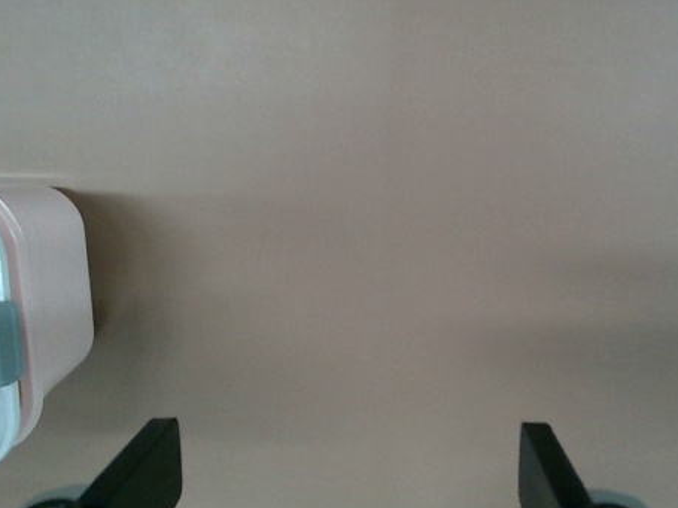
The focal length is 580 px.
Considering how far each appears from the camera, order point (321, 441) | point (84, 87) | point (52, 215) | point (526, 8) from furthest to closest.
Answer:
1. point (321, 441)
2. point (84, 87)
3. point (52, 215)
4. point (526, 8)

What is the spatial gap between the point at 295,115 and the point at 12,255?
26.6 centimetres

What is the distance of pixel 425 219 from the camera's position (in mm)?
566

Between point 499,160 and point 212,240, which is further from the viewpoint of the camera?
point 212,240

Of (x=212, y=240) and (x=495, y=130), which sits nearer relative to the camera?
(x=495, y=130)

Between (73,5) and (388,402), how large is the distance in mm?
504

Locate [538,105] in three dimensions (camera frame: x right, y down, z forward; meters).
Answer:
(0.190, -0.142, 0.527)

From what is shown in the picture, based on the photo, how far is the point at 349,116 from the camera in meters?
0.554

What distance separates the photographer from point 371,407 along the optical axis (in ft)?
2.028

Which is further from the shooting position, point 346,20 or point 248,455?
point 248,455

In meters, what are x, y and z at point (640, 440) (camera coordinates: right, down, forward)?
(0.317, 0.197, 0.586)

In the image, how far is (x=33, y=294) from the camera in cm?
49.6

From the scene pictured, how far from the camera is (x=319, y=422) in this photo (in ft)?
2.067

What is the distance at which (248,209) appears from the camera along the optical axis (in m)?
0.588

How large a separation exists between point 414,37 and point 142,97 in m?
0.272

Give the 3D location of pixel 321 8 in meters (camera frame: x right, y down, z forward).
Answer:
(-0.017, -0.231, 0.535)

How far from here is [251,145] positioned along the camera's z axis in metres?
0.573

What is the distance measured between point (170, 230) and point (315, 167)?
16.3 cm

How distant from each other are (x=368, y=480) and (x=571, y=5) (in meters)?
0.527

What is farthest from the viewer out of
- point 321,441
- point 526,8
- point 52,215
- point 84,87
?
point 321,441

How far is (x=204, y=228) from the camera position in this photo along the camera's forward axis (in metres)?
0.598

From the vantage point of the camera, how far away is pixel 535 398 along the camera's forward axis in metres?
0.592

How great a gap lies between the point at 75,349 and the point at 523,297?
441 mm
